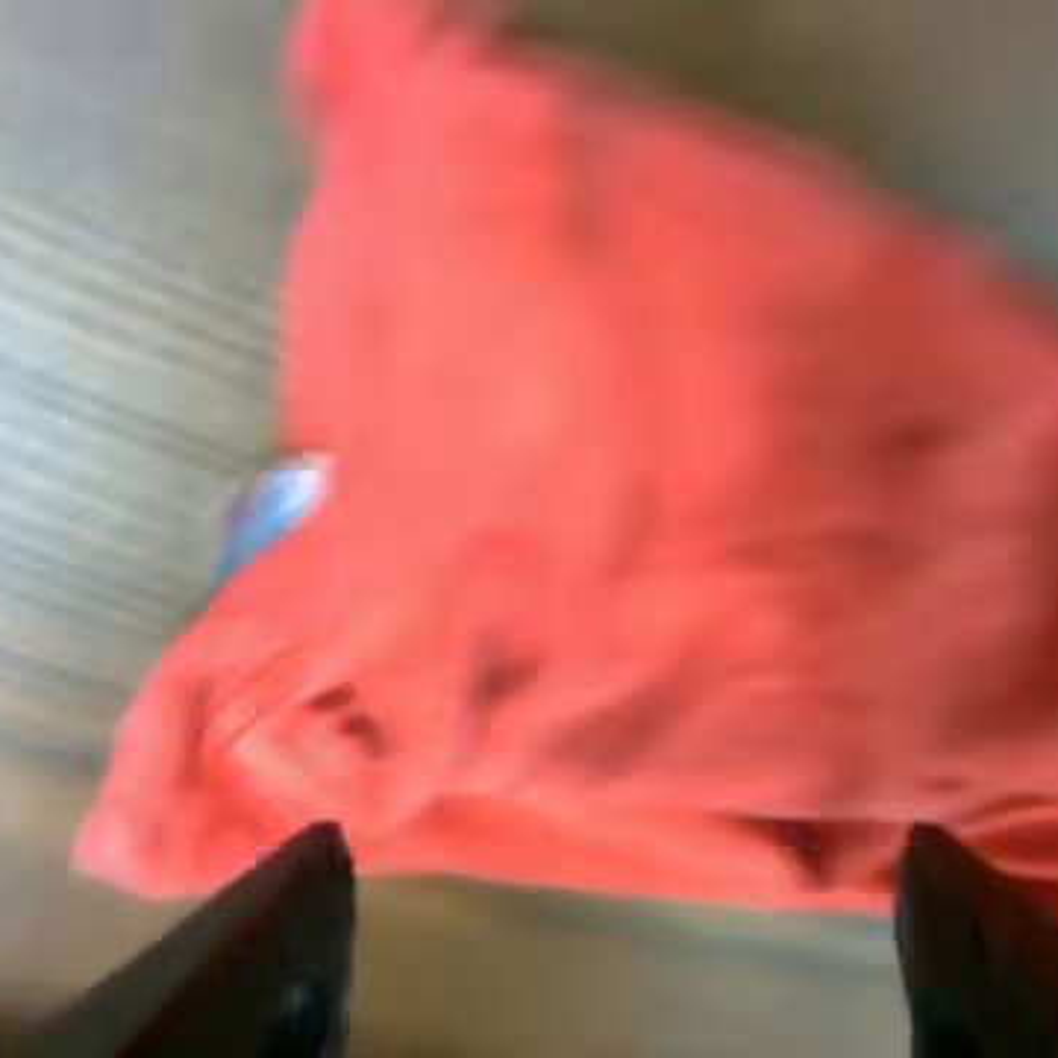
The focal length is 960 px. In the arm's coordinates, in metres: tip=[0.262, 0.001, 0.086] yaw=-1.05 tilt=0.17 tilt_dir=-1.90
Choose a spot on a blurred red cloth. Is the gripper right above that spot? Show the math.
Blurred red cloth: pixel (809, 559)
Spot straight below the gripper: (573, 435)
Gap right in the picture ≈ 0.046 m
Gap up in the picture ≈ -0.030 m
Picture right, in the arm's axes = (cos(yaw), sin(yaw)) = (cos(-1.05), sin(-1.05)) = (0.498, -0.867)
Picture up, in the arm's axes = (-sin(yaw), cos(yaw)) = (0.867, 0.498)
Move = gap right · picture right + gap up · picture up = 0.046 · (0.498, -0.867) + (-0.030) · (0.867, 0.498) = (-0.003, -0.055) m
Target = tip + move = (0.262, 0.001) + (-0.003, -0.055) = (0.259, -0.054) m
Distance to move = √((-0.003)² + (-0.055)²) = 0.055 m
Lined up (within 0.02 m)? 0.055 ≥ 0.02, so no
